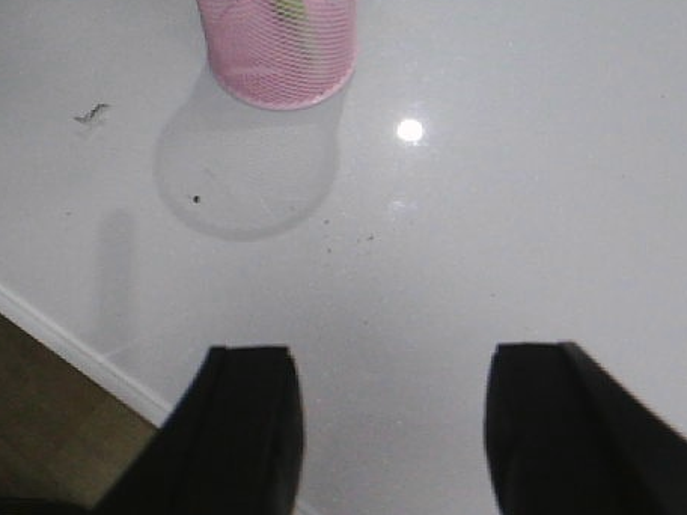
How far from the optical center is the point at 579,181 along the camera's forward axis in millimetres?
378

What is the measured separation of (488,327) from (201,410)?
262 millimetres

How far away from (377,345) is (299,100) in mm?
135

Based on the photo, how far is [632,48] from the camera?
0.411m

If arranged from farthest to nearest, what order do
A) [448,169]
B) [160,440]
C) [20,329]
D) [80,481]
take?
1. [80,481]
2. [448,169]
3. [20,329]
4. [160,440]

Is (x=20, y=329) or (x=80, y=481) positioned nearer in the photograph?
(x=20, y=329)

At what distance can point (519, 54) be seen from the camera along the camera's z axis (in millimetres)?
408

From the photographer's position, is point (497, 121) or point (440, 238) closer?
point (440, 238)

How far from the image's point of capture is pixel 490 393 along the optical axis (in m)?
0.114

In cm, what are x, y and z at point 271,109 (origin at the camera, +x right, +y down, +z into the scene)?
(-3.8, -7.8, 38.8)

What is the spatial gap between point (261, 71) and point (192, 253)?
0.095 m

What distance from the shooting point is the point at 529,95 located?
1.305 ft

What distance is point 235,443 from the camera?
0.307ft

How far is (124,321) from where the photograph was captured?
1.133 ft

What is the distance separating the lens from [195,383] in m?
0.106

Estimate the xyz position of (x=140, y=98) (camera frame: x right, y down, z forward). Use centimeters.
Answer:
(-10.6, -8.4, 39.1)

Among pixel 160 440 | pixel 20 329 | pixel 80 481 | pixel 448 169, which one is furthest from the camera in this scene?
pixel 80 481

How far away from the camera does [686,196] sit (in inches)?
14.80

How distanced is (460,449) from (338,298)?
0.282 feet

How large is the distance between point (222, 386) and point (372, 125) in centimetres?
29.7

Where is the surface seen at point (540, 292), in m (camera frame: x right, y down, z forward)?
(0.094, 0.017, 0.354)

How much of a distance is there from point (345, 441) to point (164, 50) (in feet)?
0.751

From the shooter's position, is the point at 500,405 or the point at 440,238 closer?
the point at 500,405
